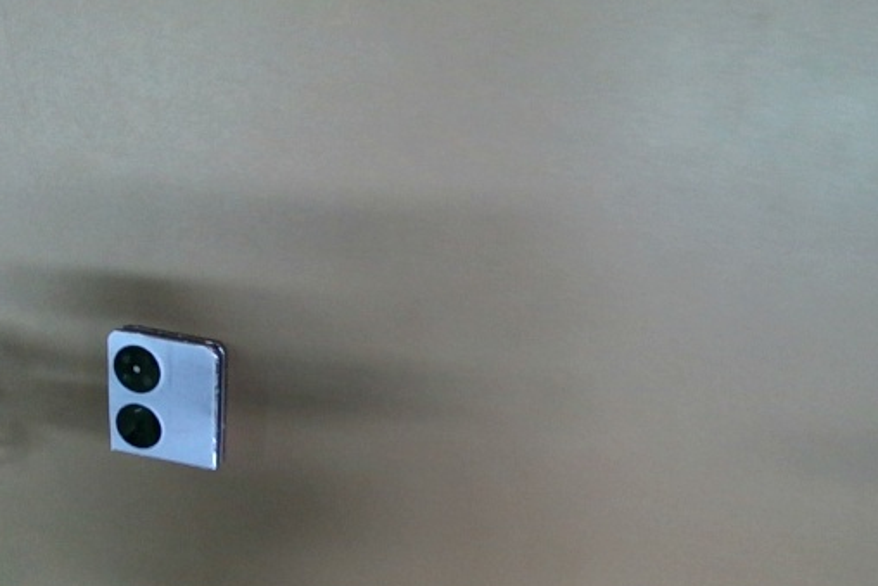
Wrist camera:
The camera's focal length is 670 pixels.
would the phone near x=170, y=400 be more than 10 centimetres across no
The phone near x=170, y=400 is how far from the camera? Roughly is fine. Approximately 0.42 metres.
